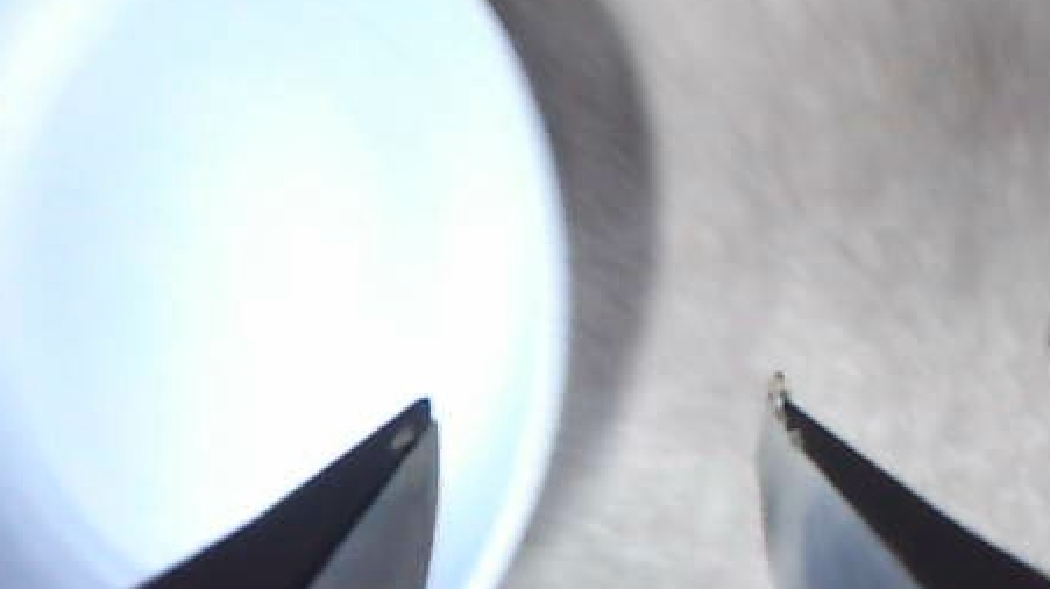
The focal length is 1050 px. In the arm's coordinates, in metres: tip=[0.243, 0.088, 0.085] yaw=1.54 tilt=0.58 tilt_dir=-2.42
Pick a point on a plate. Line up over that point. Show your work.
Plate: at (201, 173)
Spot straight below the gripper: (778, 401)
Gap right in the picture ≈ -0.138 m
Gap up in the picture ≈ 0.045 m
Picture right, in the arm's axes = (cos(yaw), sin(yaw)) = (cos(1.54), sin(1.54)) = (0.031, 1.000)
Picture up, in the arm's axes = (-sin(yaw), cos(yaw)) = (-1.000, 0.031)
Move = gap right × picture right + gap up × picture up = -0.138 × (0.031, 1.000) + 0.045 × (-1.000, 0.031) = (-0.049, -0.137) m
Goal = tip + move = (0.243, 0.088) + (-0.049, -0.137) = (0.194, -0.049) m
Distance to move = √((-0.049)² + (-0.137)²) = 0.145 m
Lined up before moving (within 0.02 m)? 0.145 ≥ 0.02, so no
